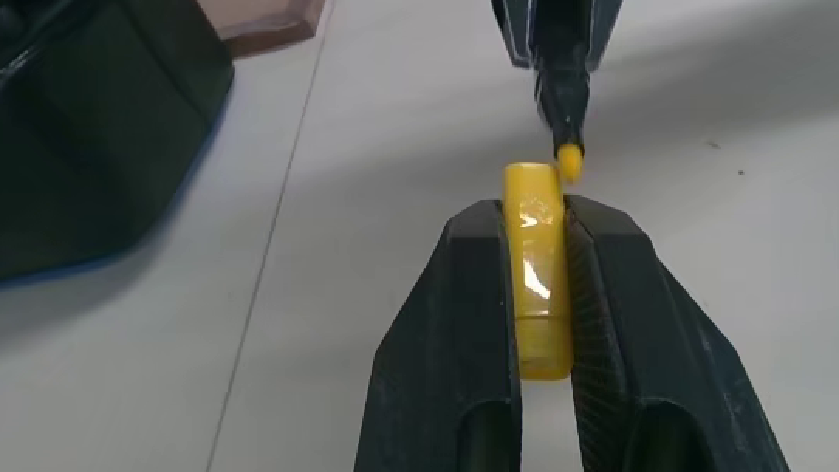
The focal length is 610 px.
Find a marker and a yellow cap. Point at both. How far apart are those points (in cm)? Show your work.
Marker: at (567, 129), depth ≈ 10.5 cm
Yellow cap: at (536, 279), depth ≈ 8.7 cm
Gap in the image plane ≈ 2.4 cm
Depth gap = 10.5 − 8.7 = 1.8 cm
Distance = √(gap in the image plane² + depth gap²) = √(2.4² + 1.8²) = 3.0 cm
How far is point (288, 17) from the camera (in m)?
0.42
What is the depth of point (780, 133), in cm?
25.6
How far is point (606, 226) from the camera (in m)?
0.08
